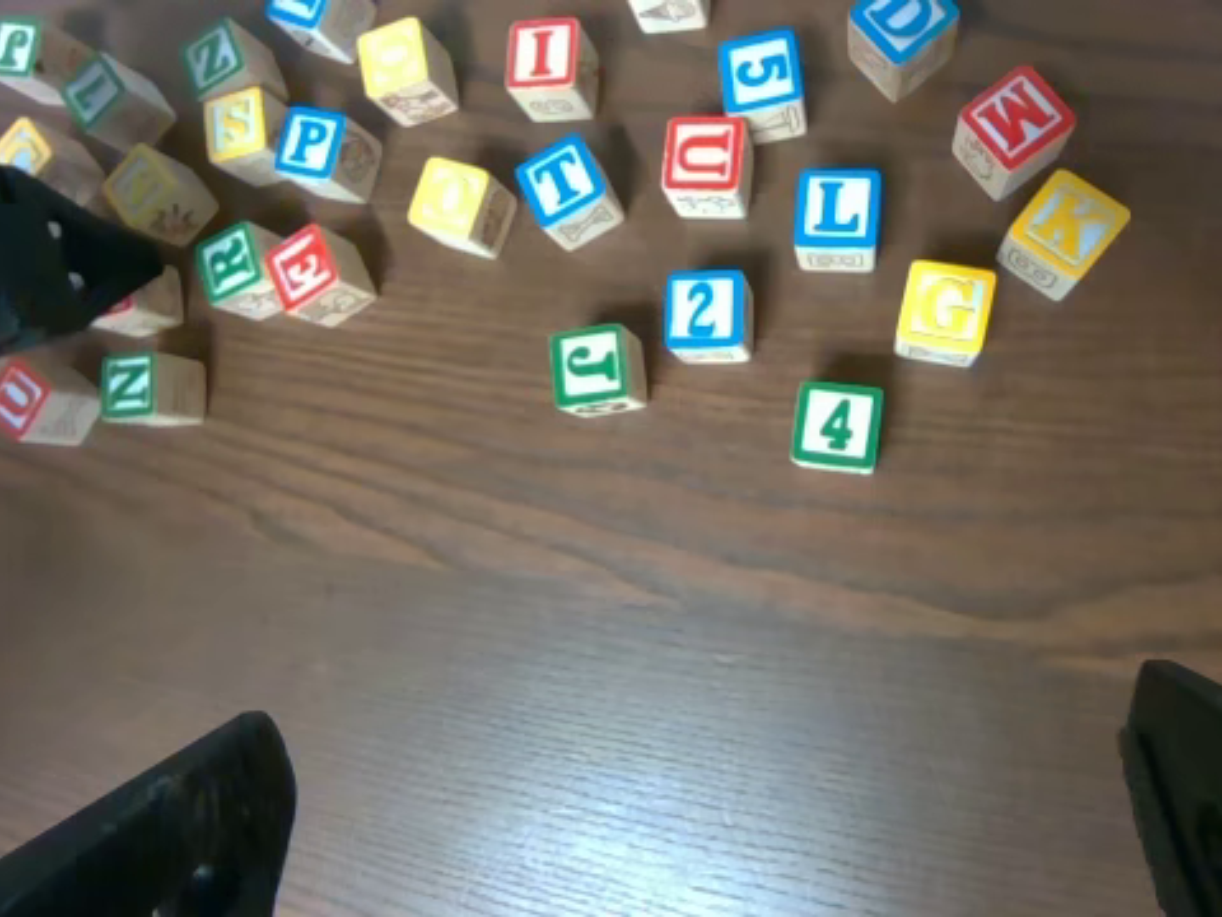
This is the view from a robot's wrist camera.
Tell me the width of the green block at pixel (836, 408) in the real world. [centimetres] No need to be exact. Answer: Roughly 3 centimetres.
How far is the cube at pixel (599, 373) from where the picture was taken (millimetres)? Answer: The cube at pixel (599, 373) sits about 322 millimetres away.
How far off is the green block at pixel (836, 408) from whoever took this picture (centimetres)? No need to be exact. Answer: About 30 centimetres from the camera.
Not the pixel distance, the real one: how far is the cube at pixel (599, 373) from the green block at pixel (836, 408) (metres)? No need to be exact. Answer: Roughly 0.09 metres.
